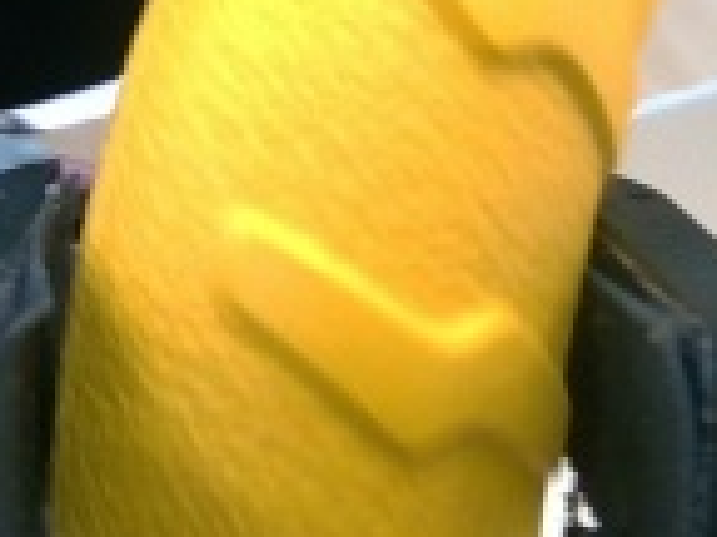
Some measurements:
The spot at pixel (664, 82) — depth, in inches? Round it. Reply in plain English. The spot at pixel (664, 82) sits 18 in from the camera.
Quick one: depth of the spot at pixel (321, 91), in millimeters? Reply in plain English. The spot at pixel (321, 91) sits 75 mm from the camera.
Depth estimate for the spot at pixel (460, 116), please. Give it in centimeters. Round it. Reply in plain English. The depth of the spot at pixel (460, 116) is 8 cm.
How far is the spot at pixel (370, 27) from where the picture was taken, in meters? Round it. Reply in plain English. From the lens, the spot at pixel (370, 27) is about 0.07 m away.
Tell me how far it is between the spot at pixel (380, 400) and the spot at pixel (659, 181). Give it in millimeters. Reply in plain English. The spot at pixel (659, 181) lies at a distance from the spot at pixel (380, 400) of about 167 mm.
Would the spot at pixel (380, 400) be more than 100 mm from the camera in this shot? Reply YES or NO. NO
